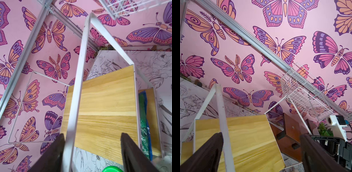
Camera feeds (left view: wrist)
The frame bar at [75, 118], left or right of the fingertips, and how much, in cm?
1.8 centimeters to the left
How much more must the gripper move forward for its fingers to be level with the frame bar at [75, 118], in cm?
0.8 centimeters
